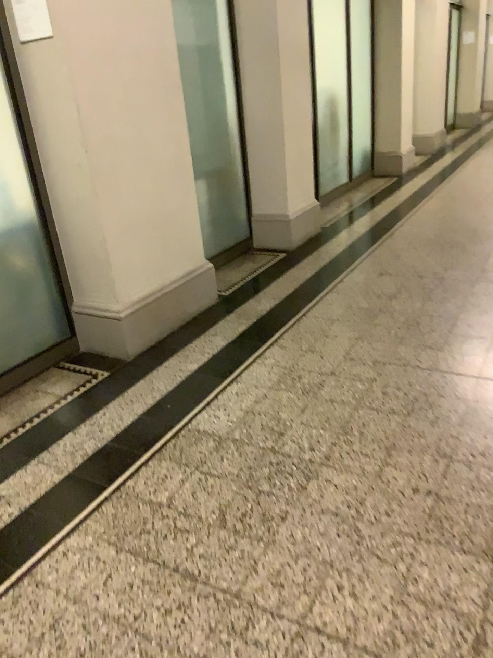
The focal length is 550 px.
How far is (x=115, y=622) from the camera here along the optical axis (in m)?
1.44

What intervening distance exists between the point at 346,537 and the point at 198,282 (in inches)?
80.4

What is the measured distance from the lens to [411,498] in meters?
1.74

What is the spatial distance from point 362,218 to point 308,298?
6.22 ft

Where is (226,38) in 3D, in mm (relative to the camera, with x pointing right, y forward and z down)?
(-142, 3994, -2069)

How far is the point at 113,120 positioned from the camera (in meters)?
2.65

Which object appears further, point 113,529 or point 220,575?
point 113,529

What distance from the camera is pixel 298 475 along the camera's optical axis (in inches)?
74.6

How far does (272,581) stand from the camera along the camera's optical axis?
151 cm

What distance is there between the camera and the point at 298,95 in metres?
4.39

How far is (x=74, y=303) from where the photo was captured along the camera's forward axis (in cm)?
296

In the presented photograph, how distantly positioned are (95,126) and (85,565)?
190cm

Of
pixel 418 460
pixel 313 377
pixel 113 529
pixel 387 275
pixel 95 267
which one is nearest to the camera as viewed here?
pixel 113 529

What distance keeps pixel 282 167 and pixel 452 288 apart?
179 centimetres

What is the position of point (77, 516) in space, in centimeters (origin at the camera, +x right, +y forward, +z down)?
(-56, 180, 64)

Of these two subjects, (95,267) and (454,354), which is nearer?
(454,354)

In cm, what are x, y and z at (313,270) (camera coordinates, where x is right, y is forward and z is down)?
(47, 380, -36)

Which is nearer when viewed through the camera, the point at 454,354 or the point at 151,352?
the point at 454,354

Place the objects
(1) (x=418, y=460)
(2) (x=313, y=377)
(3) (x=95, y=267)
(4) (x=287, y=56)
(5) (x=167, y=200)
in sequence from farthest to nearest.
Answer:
(4) (x=287, y=56) → (5) (x=167, y=200) → (3) (x=95, y=267) → (2) (x=313, y=377) → (1) (x=418, y=460)

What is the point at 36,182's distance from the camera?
2.81m

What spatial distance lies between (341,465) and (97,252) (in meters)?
1.60

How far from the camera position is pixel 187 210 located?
3.27 m

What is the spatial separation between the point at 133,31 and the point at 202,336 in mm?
1578
